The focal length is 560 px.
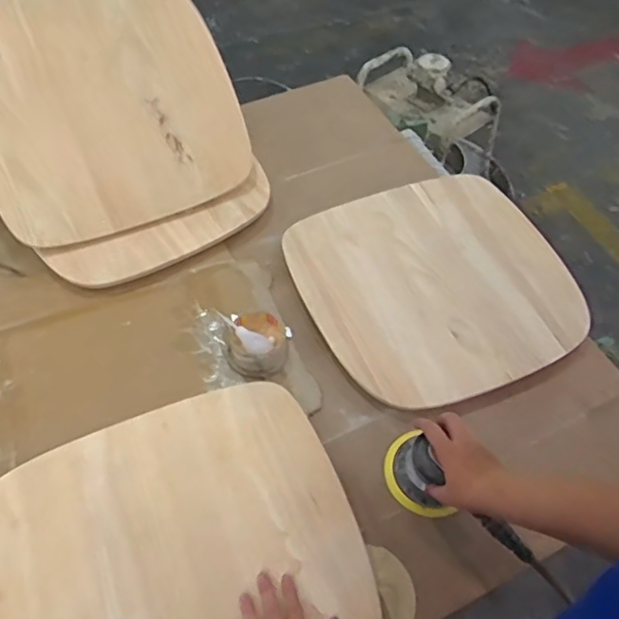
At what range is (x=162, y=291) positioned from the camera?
925mm

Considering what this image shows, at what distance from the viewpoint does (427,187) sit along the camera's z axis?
1047mm

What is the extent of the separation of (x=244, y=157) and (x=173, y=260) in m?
0.238

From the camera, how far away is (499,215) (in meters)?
0.995

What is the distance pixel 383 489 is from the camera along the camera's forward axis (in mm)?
767

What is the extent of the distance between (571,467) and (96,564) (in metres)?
0.632

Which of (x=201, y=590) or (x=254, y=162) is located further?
(x=254, y=162)

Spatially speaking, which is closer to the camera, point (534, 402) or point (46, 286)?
point (534, 402)

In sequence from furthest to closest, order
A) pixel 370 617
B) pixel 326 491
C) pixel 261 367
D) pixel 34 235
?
1. pixel 34 235
2. pixel 261 367
3. pixel 326 491
4. pixel 370 617

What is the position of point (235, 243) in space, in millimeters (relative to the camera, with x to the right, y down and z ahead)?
(-131, -117, 999)

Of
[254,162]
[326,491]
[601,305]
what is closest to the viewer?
[326,491]

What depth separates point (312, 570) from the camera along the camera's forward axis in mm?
676

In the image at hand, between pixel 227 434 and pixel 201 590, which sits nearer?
pixel 201 590

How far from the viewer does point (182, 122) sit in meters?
0.989

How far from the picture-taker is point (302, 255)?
95.0cm

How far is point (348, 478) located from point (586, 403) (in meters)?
0.374

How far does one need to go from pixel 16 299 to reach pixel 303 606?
65.3 centimetres

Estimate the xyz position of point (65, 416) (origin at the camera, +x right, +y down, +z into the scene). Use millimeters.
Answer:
(-355, 156, 821)

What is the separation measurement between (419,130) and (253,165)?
0.417 m

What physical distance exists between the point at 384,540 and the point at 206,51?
0.844m

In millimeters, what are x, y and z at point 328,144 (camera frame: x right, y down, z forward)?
(43, -384, 1310)

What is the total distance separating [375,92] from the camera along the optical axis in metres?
1.593

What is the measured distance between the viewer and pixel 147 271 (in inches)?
37.00
